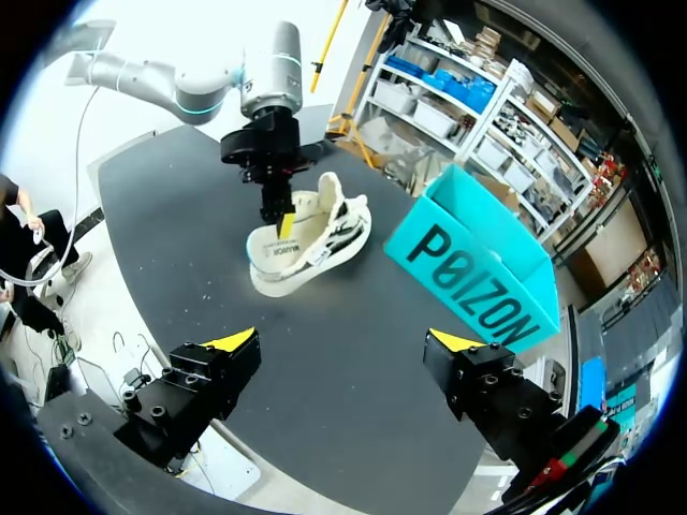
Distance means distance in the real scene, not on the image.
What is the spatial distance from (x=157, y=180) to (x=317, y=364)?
526 millimetres

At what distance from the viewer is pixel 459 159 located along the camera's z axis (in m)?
1.85

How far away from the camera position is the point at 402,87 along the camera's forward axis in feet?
5.51

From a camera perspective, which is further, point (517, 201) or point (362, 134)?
point (362, 134)

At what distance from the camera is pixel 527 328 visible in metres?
0.32

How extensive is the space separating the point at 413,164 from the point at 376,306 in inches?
65.16

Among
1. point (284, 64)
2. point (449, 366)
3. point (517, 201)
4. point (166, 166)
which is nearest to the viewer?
point (449, 366)

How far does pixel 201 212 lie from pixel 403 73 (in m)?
2.25

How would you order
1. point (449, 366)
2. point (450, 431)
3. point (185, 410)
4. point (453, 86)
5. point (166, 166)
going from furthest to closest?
1. point (453, 86)
2. point (166, 166)
3. point (450, 431)
4. point (449, 366)
5. point (185, 410)

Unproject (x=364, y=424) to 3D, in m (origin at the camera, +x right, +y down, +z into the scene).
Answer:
(0.028, 0.237, 0.252)

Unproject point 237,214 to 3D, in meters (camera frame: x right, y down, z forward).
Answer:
(-0.205, -0.079, 0.398)

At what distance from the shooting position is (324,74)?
5.828 ft

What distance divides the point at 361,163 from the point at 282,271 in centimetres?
49.2

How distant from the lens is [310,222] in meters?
0.37

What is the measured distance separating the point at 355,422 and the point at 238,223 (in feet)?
1.26

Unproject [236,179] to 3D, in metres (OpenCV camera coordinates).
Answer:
(-0.244, -0.171, 0.453)

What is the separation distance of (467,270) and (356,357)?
237 mm

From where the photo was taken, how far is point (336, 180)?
0.33 metres

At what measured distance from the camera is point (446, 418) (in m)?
0.28

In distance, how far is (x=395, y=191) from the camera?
0.62 m

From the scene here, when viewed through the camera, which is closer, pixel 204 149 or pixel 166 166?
pixel 166 166

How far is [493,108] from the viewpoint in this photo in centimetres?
135.8

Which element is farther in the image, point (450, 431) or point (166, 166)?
point (166, 166)
